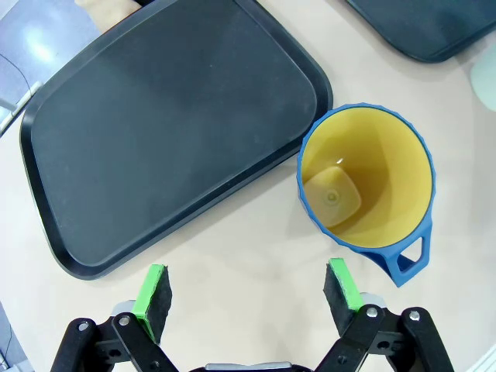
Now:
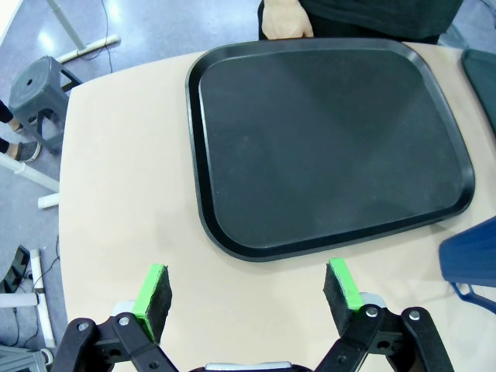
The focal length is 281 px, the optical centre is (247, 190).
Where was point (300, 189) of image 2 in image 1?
[115, 195]
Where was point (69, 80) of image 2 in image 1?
hidden
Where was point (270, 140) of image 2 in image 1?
[83, 160]
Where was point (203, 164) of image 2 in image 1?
[45, 207]
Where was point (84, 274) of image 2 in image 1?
[22, 322]
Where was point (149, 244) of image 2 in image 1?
[42, 285]
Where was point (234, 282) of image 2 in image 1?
[99, 298]
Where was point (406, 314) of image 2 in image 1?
on the gripper
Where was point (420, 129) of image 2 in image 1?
[234, 61]
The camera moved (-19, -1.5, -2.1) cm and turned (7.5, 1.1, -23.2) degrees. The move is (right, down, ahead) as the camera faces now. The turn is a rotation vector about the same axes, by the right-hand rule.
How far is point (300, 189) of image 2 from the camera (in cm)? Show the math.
Match in image 1: (115, 195)
Lens distortion: too large to triangulate
Estimated depth ≈ 28.3 cm
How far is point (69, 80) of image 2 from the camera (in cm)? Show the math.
Match in image 1: hidden, so can't triangulate
Estimated depth ≈ 118.9 cm
